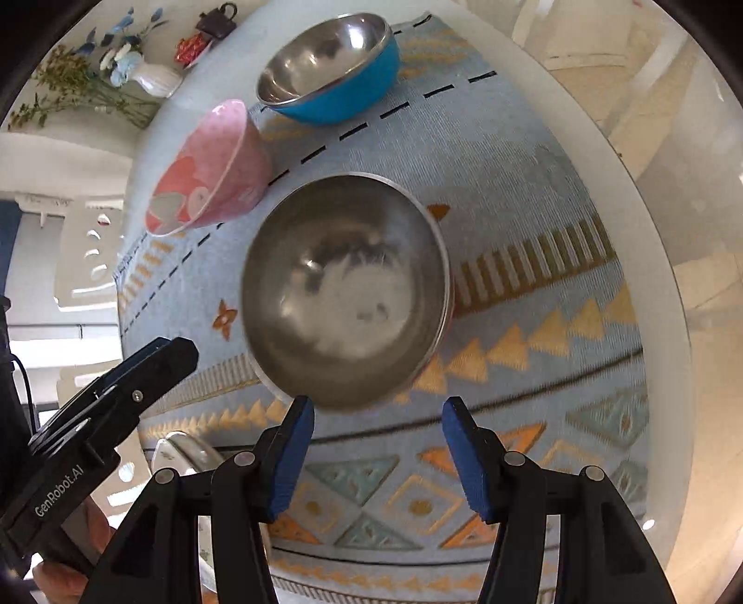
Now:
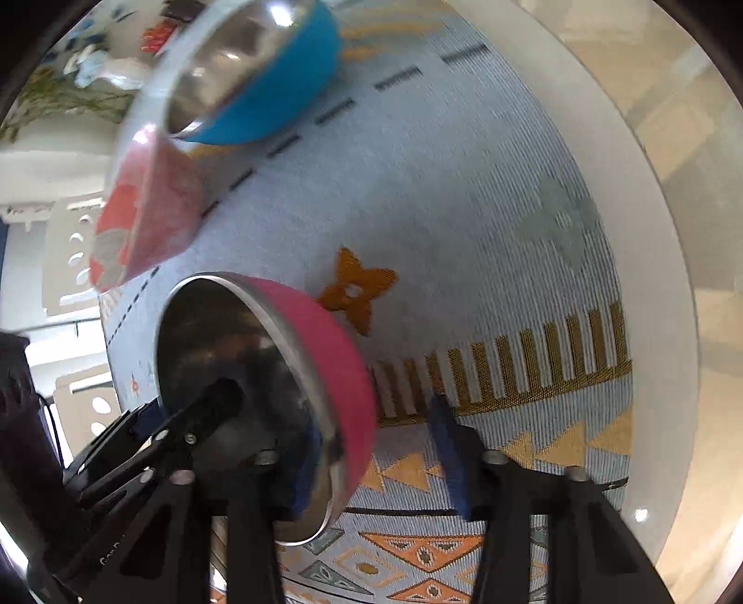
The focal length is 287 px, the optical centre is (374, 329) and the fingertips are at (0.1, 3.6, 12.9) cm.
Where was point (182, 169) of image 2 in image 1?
[260, 141]
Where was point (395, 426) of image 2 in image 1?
[462, 315]
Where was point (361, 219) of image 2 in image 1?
[420, 174]
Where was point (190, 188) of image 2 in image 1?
[266, 157]
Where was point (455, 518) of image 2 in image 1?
[515, 407]
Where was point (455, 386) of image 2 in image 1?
[500, 278]
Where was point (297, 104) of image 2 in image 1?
[367, 102]
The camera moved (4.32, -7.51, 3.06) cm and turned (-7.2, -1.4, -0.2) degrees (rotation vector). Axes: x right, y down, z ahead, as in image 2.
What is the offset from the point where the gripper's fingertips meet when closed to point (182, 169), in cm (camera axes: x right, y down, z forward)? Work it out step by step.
Match in image 1: (260, 141)
Lens distortion: too large to triangulate
Depth ≈ 14.9 cm
Right of the camera ≈ -14.0 cm
Down from the camera ≈ -11.6 cm
From the fingertips = (right, down, depth) - fingertips = (-14.0, -11.6, 14.9) - (0.1, 3.6, 12.9) = (-14.1, -15.2, 2.0) cm
Would the fingertips close on that exact spot? no
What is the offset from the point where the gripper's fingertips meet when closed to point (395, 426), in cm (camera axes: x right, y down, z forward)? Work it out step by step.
Match in image 1: (462, 315)
Lens distortion: small
With the camera's turn undone = (462, 315) rotated by (7.2, 1.4, 0.2) degrees = (471, 279)
Parallax in y = 279 - 426 = -147 px
Pixels from centre = 279 - 329 = -50 px
Depth = (focal length * move down - pixels from centre * move ahead) / parallax = (287 * (-7.51) - (-50) * 3.06) / (-147) = (-2155.37 - (-153)) / (-147) = -2002.37 / (-147) = 13.6 cm
Right of the camera ≈ 1.0 cm
Down from the camera ≈ 4.8 cm
From the fingertips = (right, down, depth) - fingertips = (1.0, 4.8, 13.6) - (0.1, 3.6, 12.9) = (0.9, 1.2, 0.7) cm
Would the fingertips close on that exact spot? maybe
